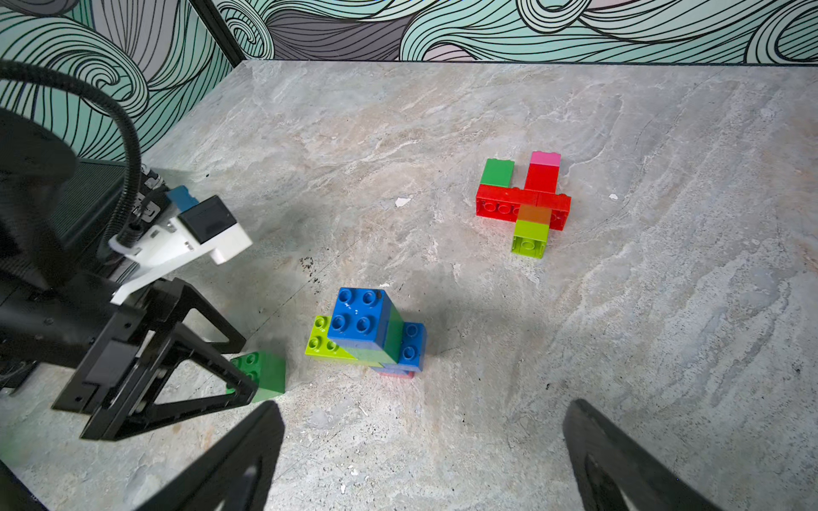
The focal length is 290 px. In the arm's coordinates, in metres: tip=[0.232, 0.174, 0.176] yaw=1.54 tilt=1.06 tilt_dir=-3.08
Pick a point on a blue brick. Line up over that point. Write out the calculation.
Blue brick: at (413, 345)
Spot straight below the gripper: (452, 441)
Error right in the picture ≈ -0.023 m
Error up in the picture ≈ 0.058 m
Picture right, in the arm's axes = (cos(yaw), sin(yaw)) = (cos(1.54), sin(1.54)) = (0.031, 1.000)
Picture up, in the arm's axes = (-sin(yaw), cos(yaw)) = (-1.000, 0.031)
Move = error right × picture right + error up × picture up = -0.023 × (0.031, 1.000) + 0.058 × (-1.000, 0.031) = (-0.059, -0.021) m
Goal = tip + move = (0.232, 0.174) + (-0.059, -0.021) = (0.173, 0.153) m
Length of the move = √((-0.059)² + (-0.021)²) = 0.063 m
Lined up already (within 0.02 m)? 0.063 ≥ 0.02, so no
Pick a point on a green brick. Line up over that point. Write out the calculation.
Green brick: at (529, 233)
Spot straight below the gripper: (452, 441)
Error right in the picture ≈ 0.091 m
Error up in the picture ≈ 0.169 m
Picture right, in the arm's axes = (cos(yaw), sin(yaw)) = (cos(1.54), sin(1.54)) = (0.031, 1.000)
Picture up, in the arm's axes = (-sin(yaw), cos(yaw)) = (-1.000, 0.031)
Move = error right × picture right + error up × picture up = 0.091 × (0.031, 1.000) + 0.169 × (-1.000, 0.031) = (-0.166, 0.096) m
Goal = tip + move = (0.232, 0.174) + (-0.166, 0.096) = (0.066, 0.270) m
Length of the move = √((-0.166)² + 0.096²) = 0.192 m
Lined up already (within 0.02 m)? 0.192 ≥ 0.02, so no
